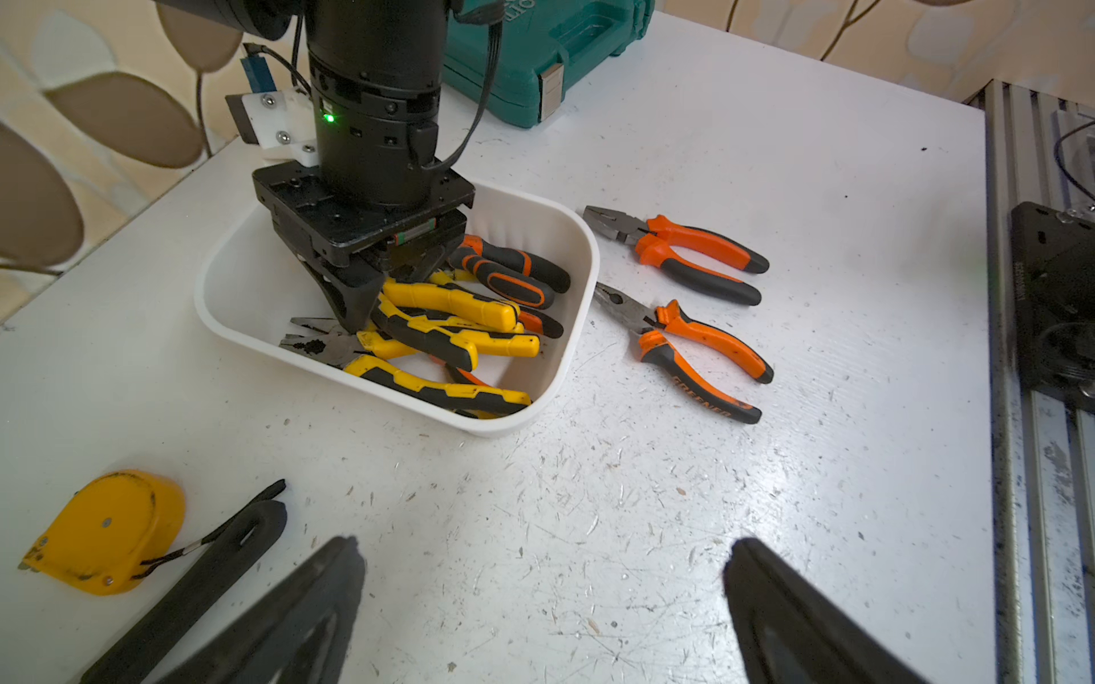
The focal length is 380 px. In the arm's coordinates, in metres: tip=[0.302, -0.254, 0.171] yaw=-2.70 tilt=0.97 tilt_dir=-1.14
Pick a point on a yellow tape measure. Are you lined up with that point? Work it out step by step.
Yellow tape measure: at (107, 533)
Where the gripper would land, going straight down: (545, 560)
Gap right in the image ≈ -0.250 m
Gap up in the image ≈ 0.013 m
Image right, in the arm's axes = (cos(yaw), sin(yaw)) = (cos(-2.70), sin(-2.70)) = (-0.904, -0.427)
Image up, in the arm's axes = (-sin(yaw), cos(yaw)) = (0.427, -0.904)
Move = gap right * image right + gap up * image up = -0.250 * (-0.904, -0.427) + 0.013 * (0.427, -0.904) = (0.232, 0.095) m
New position = tip + move = (0.302, -0.254) + (0.232, 0.095) = (0.534, -0.159) m
Length of the move = sqrt(0.232^2 + 0.095^2) = 0.251 m
Lined up (within 0.02 m)? 0.251 >= 0.02, so no
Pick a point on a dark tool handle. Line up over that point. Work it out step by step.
Dark tool handle: at (195, 586)
Where the gripper would land, going straight down: (545, 560)
Gap right in the image ≈ -0.197 m
Gap up in the image ≈ -0.012 m
Image right, in the arm's axes = (cos(yaw), sin(yaw)) = (cos(-2.70), sin(-2.70)) = (-0.904, -0.427)
Image up, in the arm's axes = (-sin(yaw), cos(yaw)) = (0.427, -0.904)
Move = gap right * image right + gap up * image up = -0.197 * (-0.904, -0.427) + (-0.012) * (0.427, -0.904) = (0.173, 0.095) m
New position = tip + move = (0.302, -0.254) + (0.173, 0.095) = (0.475, -0.159) m
Length of the move = sqrt(0.173^2 + 0.095^2) = 0.197 m
Lined up to begin with (within 0.02 m)? 0.197 >= 0.02, so no
